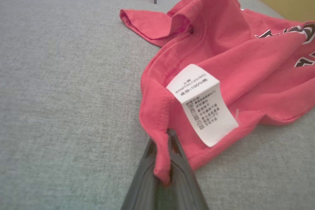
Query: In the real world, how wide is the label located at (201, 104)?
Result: Approximately 2.6 centimeters.
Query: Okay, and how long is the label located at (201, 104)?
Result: About 5.4 centimeters.
